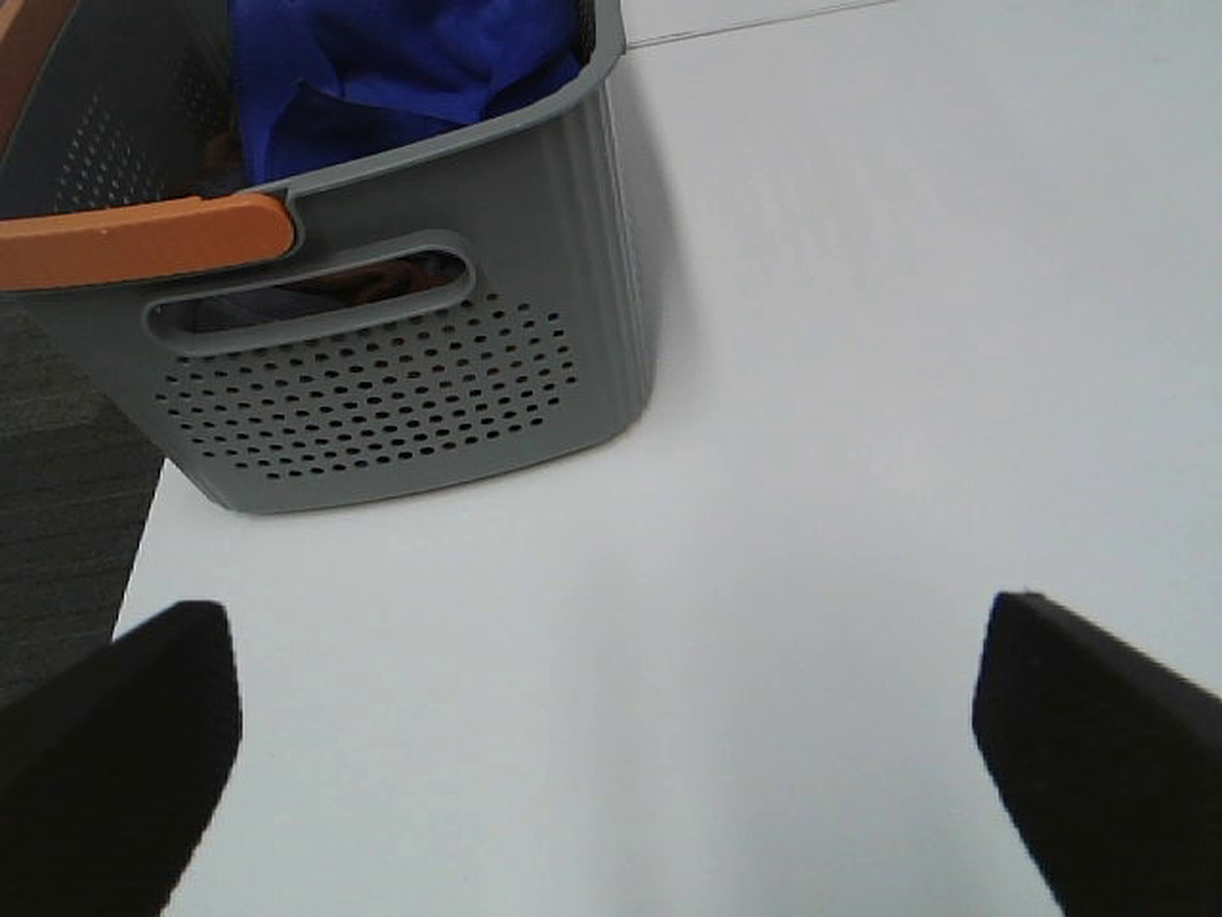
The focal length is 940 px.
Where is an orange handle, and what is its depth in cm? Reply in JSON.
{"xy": [153, 237], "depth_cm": 30.8}
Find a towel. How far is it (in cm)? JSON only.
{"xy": [380, 75], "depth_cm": 57.7}
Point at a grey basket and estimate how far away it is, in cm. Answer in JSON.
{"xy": [380, 400], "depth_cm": 39.8}
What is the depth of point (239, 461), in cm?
42.3
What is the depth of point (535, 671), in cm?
39.4
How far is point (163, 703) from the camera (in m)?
0.10
